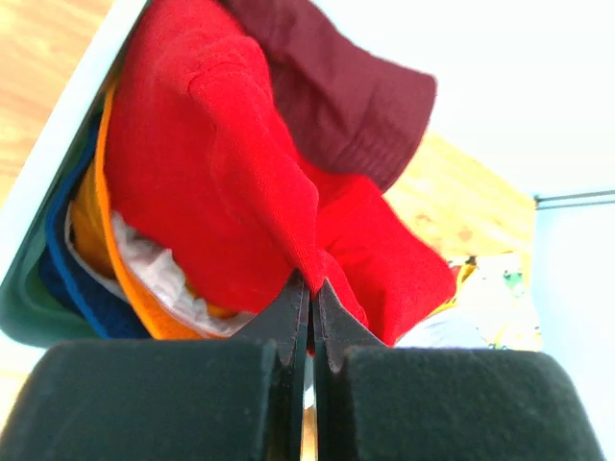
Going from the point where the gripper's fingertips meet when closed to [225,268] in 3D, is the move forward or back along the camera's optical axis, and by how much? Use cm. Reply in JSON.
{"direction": "forward", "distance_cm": 5.1}

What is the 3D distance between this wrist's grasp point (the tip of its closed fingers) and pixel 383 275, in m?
0.076

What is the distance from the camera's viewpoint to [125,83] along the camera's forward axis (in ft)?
0.669

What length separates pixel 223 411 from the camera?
0.100 ft

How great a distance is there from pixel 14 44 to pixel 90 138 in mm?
147

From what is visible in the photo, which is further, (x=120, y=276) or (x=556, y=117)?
(x=556, y=117)

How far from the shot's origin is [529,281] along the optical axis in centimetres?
76.2

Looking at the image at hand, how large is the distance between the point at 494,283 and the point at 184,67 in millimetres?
635

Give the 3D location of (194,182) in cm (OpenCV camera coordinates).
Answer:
(-5.7, -2.4, 18.0)

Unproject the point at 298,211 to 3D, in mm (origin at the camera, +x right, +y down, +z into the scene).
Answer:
(-5, -7, 123)

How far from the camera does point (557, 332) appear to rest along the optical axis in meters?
0.760

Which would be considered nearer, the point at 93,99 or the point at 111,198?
the point at 93,99

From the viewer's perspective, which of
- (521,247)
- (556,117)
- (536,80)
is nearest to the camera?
(536,80)

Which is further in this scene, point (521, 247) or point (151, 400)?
point (521, 247)

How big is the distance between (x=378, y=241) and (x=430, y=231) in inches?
14.66

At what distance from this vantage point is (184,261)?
0.225 meters

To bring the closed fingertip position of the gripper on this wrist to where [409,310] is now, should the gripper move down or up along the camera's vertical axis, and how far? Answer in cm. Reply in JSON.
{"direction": "down", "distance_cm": 2.3}

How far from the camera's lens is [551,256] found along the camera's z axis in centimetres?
81.0

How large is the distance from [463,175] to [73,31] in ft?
1.885

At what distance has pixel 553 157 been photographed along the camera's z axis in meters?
0.674

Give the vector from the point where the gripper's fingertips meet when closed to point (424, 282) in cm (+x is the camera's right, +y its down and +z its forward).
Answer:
(6.5, 1.0, 6.7)

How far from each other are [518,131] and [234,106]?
0.618m

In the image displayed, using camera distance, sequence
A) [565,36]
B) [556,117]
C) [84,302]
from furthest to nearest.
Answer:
[556,117] > [565,36] > [84,302]

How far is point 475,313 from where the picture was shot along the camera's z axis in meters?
0.622

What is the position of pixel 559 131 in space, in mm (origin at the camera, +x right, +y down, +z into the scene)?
(393, -164, 591)

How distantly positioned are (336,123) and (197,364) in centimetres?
27.7

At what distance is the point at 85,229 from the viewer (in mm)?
230
